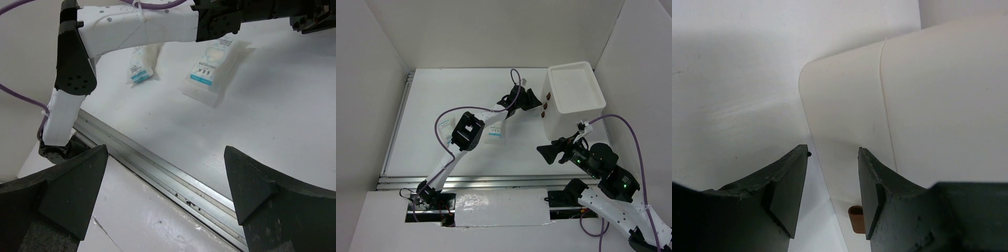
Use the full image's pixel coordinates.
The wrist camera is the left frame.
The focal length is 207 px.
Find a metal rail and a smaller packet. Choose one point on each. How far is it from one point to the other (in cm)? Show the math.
Metal rail: at (157, 163), depth: about 48.7 cm
Smaller packet: at (140, 65), depth: about 58.1 cm
Difference in the image plane: about 26.2 cm
Depth difference = 58.1 - 48.7 = 9.4 cm
Straight-line distance = sqrt(difference in the image plane^2 + depth difference^2) = sqrt(26.2^2 + 9.4^2) = 27.8 cm
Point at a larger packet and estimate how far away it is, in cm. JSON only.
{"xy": [213, 65], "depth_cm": 45.8}
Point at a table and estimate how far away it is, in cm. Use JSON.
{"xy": [294, 131], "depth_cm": 36.1}
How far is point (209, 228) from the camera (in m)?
0.376
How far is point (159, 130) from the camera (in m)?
0.517
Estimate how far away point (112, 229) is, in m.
0.473
